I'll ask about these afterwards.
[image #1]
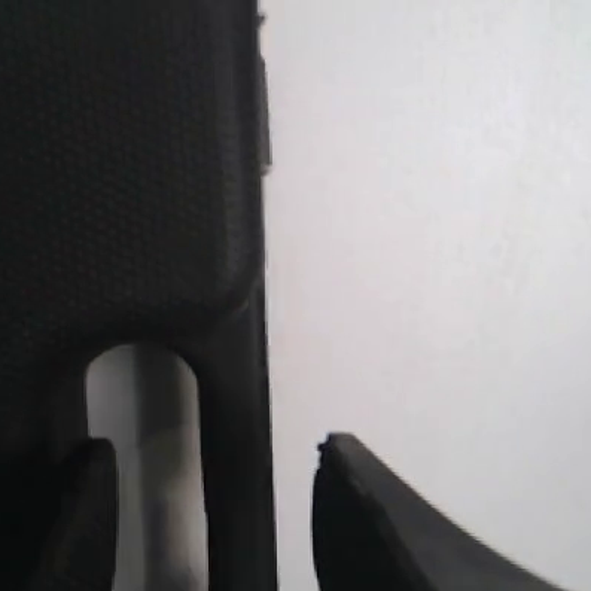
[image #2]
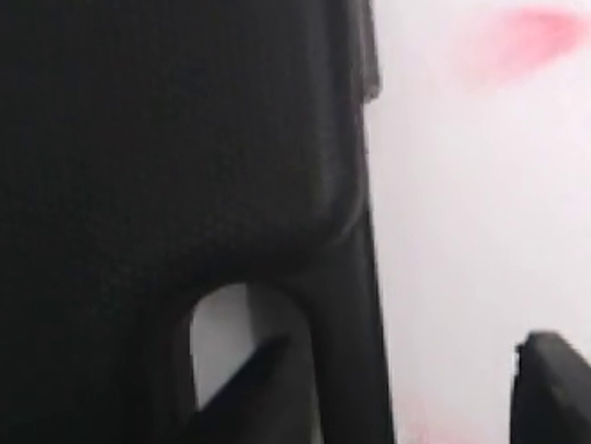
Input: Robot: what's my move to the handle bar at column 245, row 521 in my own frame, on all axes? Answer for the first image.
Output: right: 0.4 cm, then down: 0.5 cm, then forward: 0.6 cm
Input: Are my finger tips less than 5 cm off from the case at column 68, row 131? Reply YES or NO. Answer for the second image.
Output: NO
